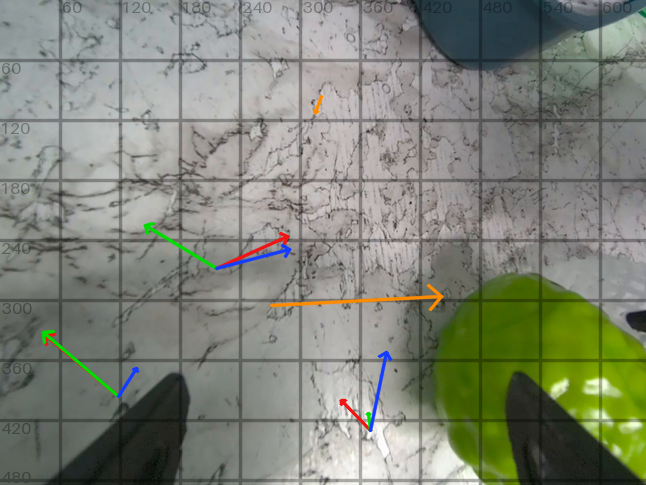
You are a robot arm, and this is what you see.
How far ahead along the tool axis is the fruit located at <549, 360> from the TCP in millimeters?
12 mm
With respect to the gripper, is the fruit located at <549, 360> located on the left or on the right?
Right
